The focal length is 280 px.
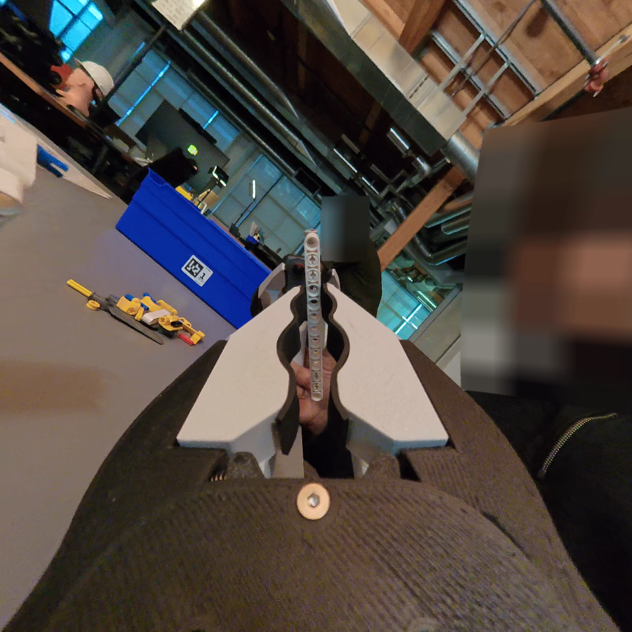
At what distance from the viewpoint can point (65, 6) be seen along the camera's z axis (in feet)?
15.304

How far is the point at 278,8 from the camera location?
3337 mm

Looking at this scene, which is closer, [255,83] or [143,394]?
[143,394]

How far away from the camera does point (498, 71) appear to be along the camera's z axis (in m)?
2.301

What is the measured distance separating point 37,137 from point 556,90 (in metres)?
3.014

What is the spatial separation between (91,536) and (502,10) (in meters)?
3.455

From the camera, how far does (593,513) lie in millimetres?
206

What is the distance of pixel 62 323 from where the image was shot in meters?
0.177

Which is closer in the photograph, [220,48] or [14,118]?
[14,118]

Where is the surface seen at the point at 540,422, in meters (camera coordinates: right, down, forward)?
(0.231, 0.110, 0.282)

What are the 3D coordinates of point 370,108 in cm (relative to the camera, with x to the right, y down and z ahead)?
(71.0, -265.6, 350.1)

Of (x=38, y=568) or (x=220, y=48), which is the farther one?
(x=220, y=48)

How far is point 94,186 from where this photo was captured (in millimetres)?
535

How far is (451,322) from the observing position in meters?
3.621

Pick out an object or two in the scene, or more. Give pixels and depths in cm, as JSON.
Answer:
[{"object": "grey table", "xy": [60, 376], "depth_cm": 14.5}, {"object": "light grey perforated beam", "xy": [314, 340], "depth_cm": 14.4}]

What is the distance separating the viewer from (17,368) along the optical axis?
0.434 feet

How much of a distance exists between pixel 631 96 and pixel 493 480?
3323 mm

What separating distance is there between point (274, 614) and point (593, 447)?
32.6cm
